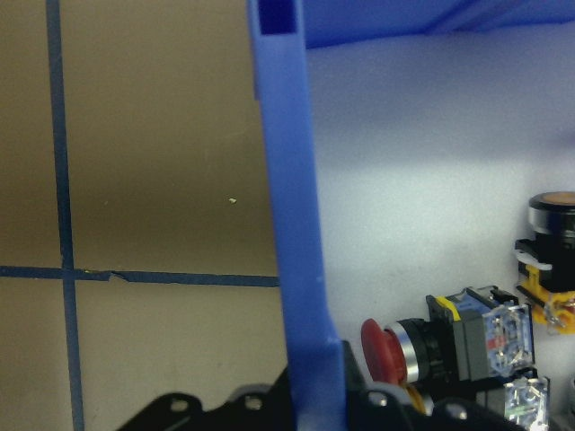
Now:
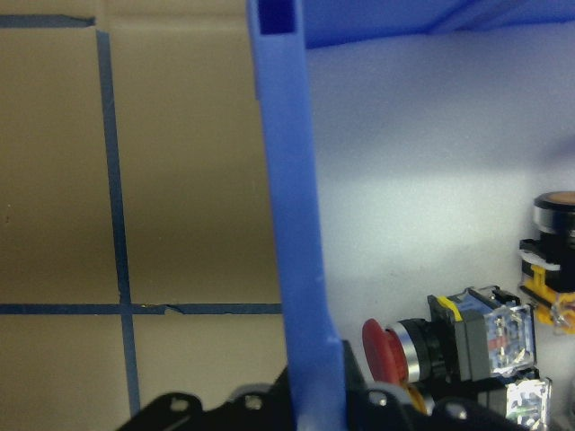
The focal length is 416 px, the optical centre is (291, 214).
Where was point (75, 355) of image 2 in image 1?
[12, 320]
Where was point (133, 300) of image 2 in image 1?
[76, 265]
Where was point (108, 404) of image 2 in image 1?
[46, 371]
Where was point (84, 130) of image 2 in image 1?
[29, 85]
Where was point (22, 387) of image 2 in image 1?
out of view
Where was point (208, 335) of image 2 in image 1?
[154, 304]
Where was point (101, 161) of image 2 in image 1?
[46, 119]
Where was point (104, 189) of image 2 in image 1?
[48, 148]
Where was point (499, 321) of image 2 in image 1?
moved
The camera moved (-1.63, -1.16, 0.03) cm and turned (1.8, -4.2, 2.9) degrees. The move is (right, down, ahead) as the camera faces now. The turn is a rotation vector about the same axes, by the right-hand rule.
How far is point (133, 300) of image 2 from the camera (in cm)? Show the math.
Same point in image 1: (76, 265)
Lens distortion: small
With the camera's turn undone = (76, 265) rotated by (-1.8, 4.2, -2.9) degrees = (115, 286)
Shift in x = 115 − 133 = -18 px
Pixels from centre = 115 − 291 = -176 px
Depth = (focal length × move right − pixels from centre × move ahead) ÷ shift = (416 × (-1.63) − (-176) × 0.03) ÷ (-18) = (-678.08 − (-5.28)) ÷ (-18) = -672.8 ÷ (-18) = 37.4 cm
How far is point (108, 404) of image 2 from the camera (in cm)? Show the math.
Same point in image 1: (46, 371)
Lens distortion: small
With the camera's turn undone = (46, 371) rotated by (-1.8, 4.2, -2.9) degrees = (91, 391)
Shift in x = 91 − 108 = -17 px
Pixels from centre = 91 − 291 = -200 px
Depth = (focal length × move right − pixels from centre × move ahead) ÷ shift = (416 × (-1.63) − (-200) × 0.03) ÷ (-17) = (-678.08 − (-6)) ÷ (-17) = -672.08 ÷ (-17) = 39.5 cm
